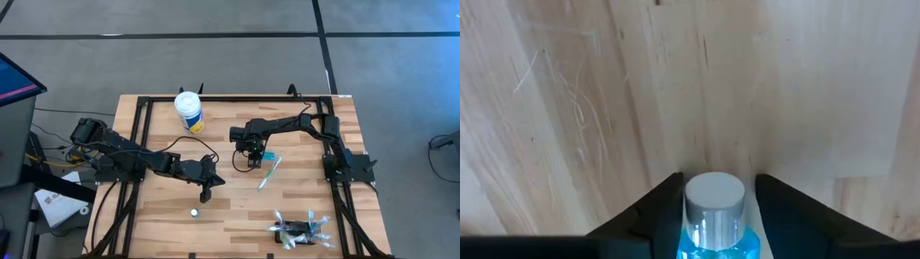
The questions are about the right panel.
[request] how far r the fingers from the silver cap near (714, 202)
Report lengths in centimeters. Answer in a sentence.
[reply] From the end effector fingertips to the silver cap near (714, 202) it is 2.3 cm.
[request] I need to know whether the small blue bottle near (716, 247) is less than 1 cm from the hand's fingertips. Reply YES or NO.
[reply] NO
